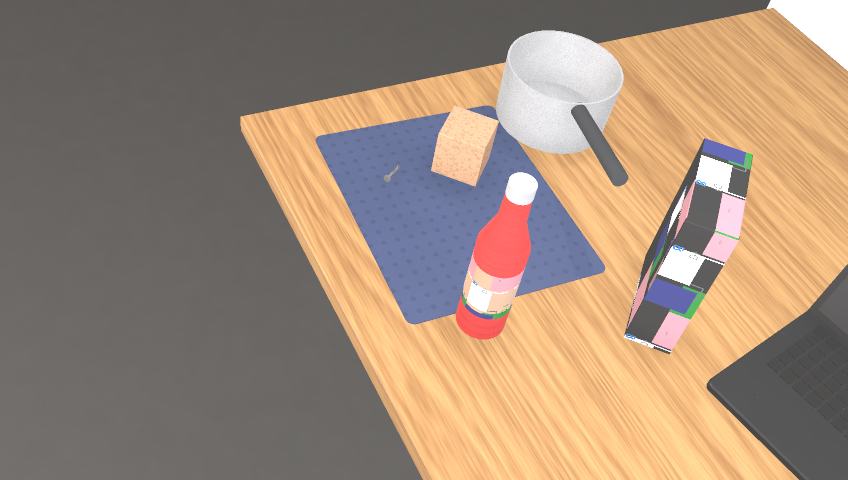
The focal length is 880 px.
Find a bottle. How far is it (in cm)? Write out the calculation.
Pixel: (498, 262)
Opposite edges: (475, 247), (525, 264)
Apparent size = √((525 − 475)² + (264 − 247)²) = 53 px
Real size ≈ 5.7 cm
Distance from the camera = focal length × real size / apparent size = 880 × 5.7 / 53 = 94.6 cm
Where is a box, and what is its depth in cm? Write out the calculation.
Pixel: (690, 245)
Opposite edges: (643, 344), (740, 151)
Apparent size = √((740 − 643)² + (344 − 151)²) = 216 px
Real size ≈ 25.3 cm
Distance from the camera = focal length × real size / apparent size = 880 × 25.3 / 216 = 103.1 cm
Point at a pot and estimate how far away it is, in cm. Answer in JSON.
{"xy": [561, 79], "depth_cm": 137.9}
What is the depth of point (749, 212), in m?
1.26
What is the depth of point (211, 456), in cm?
184.5
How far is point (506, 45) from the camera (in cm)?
297.2
